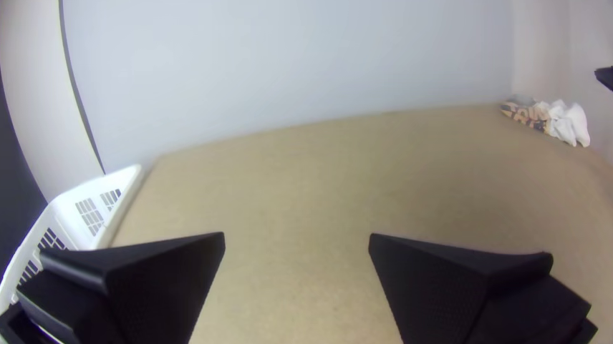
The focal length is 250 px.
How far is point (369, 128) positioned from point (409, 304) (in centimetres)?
48.7

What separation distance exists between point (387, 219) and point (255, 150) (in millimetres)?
302

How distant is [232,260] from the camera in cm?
25.6

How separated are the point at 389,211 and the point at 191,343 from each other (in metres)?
0.27

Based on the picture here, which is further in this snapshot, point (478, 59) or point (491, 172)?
point (478, 59)

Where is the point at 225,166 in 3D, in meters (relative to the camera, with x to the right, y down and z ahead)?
(-0.151, -0.010, 0.443)

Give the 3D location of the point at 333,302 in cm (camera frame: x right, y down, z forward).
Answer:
(2.6, 11.8, 20.2)

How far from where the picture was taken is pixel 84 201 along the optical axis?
0.46m

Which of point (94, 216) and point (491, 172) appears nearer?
point (491, 172)

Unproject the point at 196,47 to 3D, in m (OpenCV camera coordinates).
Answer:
(-0.318, -0.369, 0.607)

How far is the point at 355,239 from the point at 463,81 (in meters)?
0.91

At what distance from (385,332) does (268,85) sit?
695 mm

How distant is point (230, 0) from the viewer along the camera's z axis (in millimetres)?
554

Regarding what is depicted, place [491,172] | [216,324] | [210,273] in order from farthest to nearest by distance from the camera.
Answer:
1. [491,172]
2. [216,324]
3. [210,273]

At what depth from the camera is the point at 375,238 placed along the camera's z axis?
101mm

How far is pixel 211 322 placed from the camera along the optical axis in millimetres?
189

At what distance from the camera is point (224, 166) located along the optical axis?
1.465ft

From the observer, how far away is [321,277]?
0.23 meters

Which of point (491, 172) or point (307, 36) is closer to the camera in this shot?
point (491, 172)

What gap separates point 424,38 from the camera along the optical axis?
69.9 cm

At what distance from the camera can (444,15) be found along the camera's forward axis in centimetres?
65.7

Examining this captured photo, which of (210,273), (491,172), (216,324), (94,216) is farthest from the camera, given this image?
(94,216)

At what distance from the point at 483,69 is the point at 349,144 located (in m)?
0.85
